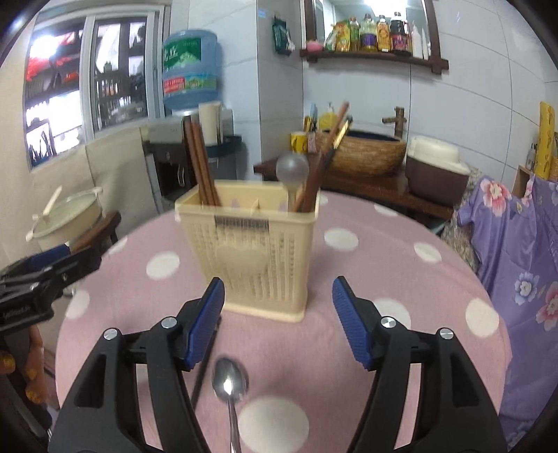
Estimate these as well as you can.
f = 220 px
Q1. I'd like the distance from the camera to the surface at [265, 100]. In m, please.
A1. ~0.836 meters

Q2. I'd like the distance from the camera to the surface at [226, 46]. In m, please.
A2. ~0.722 meters

Q3. I'd like the distance from the camera to the surface at [217, 53]. In m, please.
A3. ~0.751 meters

Q4. I'd like the distance from the camera to the surface at [153, 227]. In m, please.
A4. ~0.471 meters

